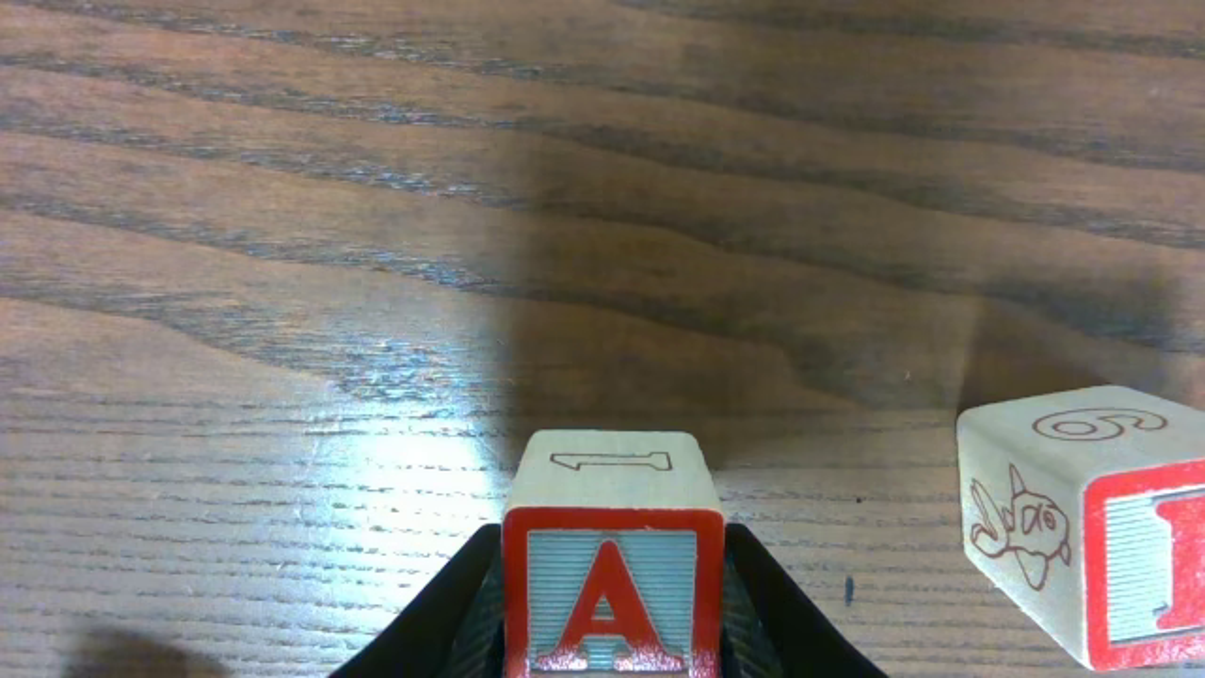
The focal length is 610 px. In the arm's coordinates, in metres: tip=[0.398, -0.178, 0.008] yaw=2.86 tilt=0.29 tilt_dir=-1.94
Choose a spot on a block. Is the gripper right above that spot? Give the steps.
Block: pixel (612, 524)
Spot straight below the gripper: (600, 555)
Gap right in the picture: about 0.001 m
Gap up in the picture: about 0.012 m
Picture right, in the arm's axes = (cos(yaw), sin(yaw)) = (cos(2.86), sin(2.86)) = (-0.961, 0.278)
Picture up, in the arm's axes = (-sin(yaw), cos(yaw)) = (-0.278, -0.961)
Move = gap right * picture right + gap up * picture up = 0.001 * (-0.961, 0.278) + 0.012 * (-0.278, -0.961) = (-0.004, -0.011) m
Goal = tip + move = (0.398, -0.178) + (-0.004, -0.011) = (0.394, -0.189) m
Distance to move = sqrt((-0.004)^2 + (-0.011)^2) = 0.012 m
Lined up (within 0.02 m)? 0.012 < 0.02, so yes
